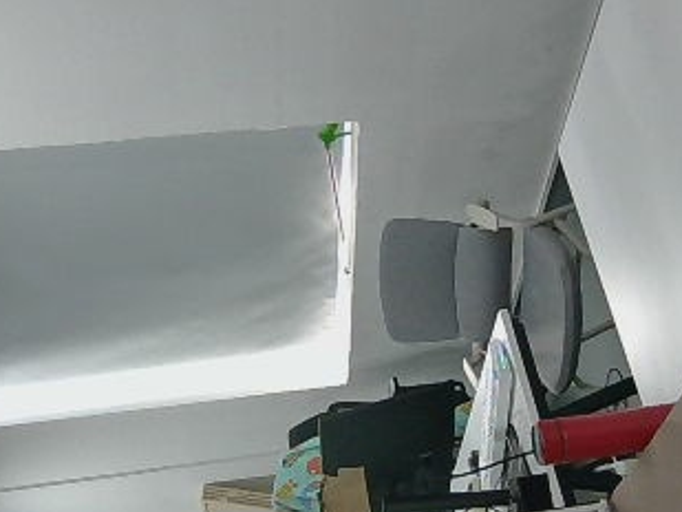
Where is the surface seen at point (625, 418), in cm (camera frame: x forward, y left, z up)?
(141.3, -40.5, -23.0)

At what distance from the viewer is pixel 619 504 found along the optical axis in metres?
1.45

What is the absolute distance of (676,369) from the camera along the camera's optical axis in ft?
4.74

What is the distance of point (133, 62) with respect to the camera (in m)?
3.24

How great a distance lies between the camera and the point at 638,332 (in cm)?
156.5

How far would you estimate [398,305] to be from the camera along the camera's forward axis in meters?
3.36

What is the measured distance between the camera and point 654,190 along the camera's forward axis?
4.819ft

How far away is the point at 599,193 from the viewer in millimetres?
1688

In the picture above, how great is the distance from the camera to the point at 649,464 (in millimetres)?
1323

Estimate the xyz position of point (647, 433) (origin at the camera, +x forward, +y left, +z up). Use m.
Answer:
(1.394, -0.431, -0.250)

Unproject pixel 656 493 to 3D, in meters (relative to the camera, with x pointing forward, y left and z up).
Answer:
(1.314, -0.420, -0.316)

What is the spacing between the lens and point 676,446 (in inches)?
48.76
